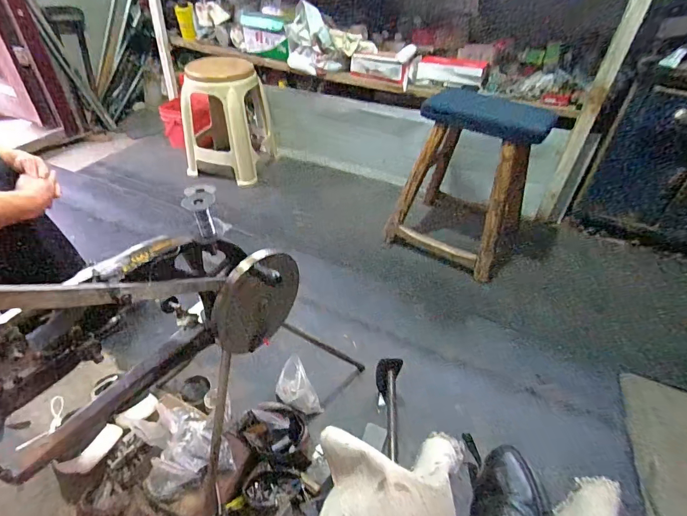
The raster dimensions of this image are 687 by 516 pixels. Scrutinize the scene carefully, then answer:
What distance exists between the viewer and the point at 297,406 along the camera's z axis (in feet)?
2.915

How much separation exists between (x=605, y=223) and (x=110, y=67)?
6.716 feet

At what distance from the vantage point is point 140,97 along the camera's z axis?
1876 millimetres

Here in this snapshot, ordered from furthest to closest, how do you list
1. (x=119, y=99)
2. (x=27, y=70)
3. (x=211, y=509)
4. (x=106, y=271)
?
(x=119, y=99) > (x=27, y=70) > (x=211, y=509) > (x=106, y=271)

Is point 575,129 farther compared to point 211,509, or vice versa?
point 575,129

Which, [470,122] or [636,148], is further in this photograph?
[470,122]

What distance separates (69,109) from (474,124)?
1677 mm

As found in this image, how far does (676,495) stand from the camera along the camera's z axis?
2.373 ft

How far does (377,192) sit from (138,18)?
1.320m

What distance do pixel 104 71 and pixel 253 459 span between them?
1.810m

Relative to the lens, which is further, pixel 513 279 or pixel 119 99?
pixel 119 99

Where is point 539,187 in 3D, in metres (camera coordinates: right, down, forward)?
(0.629, -0.226, 1.304)

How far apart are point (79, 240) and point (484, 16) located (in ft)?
4.757

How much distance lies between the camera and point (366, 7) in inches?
53.72

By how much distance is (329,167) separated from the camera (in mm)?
1809

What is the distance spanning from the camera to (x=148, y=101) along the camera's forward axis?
1907 millimetres

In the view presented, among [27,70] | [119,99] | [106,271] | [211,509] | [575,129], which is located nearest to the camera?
[106,271]

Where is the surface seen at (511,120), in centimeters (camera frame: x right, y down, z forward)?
(48.6, -40.0, 117.2)

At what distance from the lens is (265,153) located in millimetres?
1701

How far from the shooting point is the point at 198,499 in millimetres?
679

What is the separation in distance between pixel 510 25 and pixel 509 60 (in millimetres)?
95

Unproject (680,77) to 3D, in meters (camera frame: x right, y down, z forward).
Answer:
(0.733, -0.395, 0.897)

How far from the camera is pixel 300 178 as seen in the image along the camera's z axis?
186.1 centimetres
